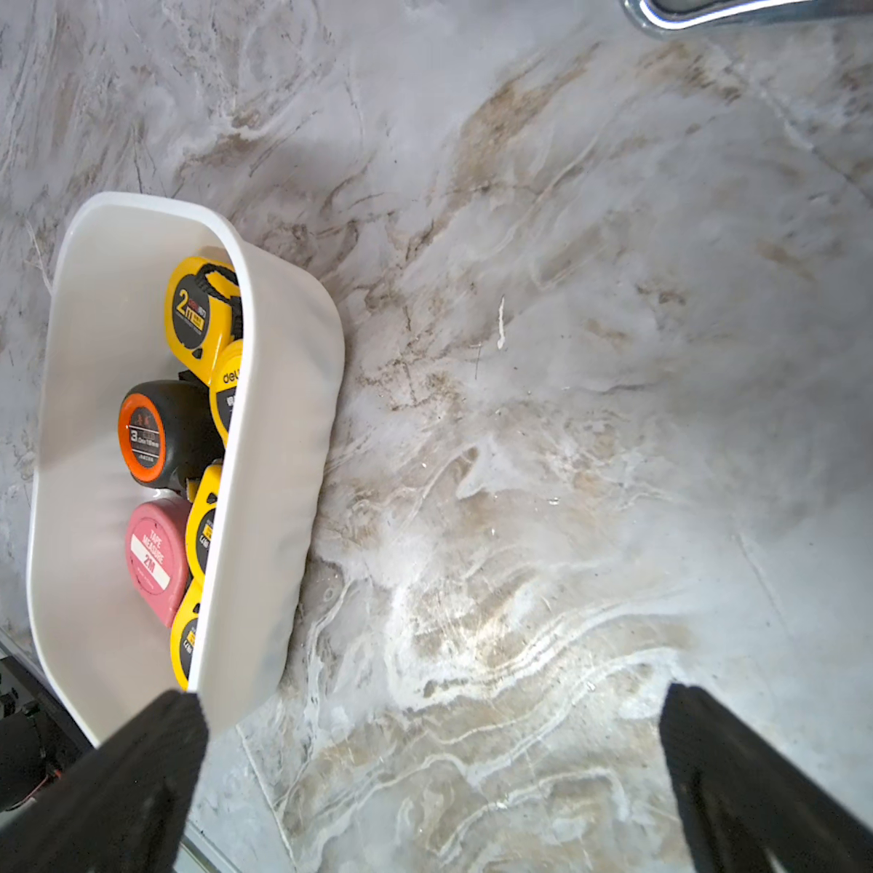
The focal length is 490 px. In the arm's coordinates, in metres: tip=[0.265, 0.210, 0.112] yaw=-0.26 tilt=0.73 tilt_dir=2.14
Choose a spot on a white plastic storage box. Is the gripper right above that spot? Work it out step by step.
White plastic storage box: at (98, 634)
Going straight down, the gripper lands at: (586, 586)
Error right in the picture ≈ -0.268 m
Error up in the picture ≈ -0.060 m
Picture right, in the arm's axes = (cos(yaw), sin(yaw)) = (cos(-0.26), sin(-0.26)) = (0.966, -0.257)
Picture up, in the arm's axes = (-sin(yaw), cos(yaw)) = (0.257, 0.966)
Move = error right * picture right + error up * picture up = -0.268 * (0.966, -0.257) + (-0.060) * (0.257, 0.966) = (-0.274, 0.011) m
Target = tip + move = (0.265, 0.210) + (-0.274, 0.011) = (-0.009, 0.221) m
Length of the move = sqrt((-0.274)^2 + 0.011^2) = 0.274 m
Lined up (within 0.02 m)? 0.274 >= 0.02, so no
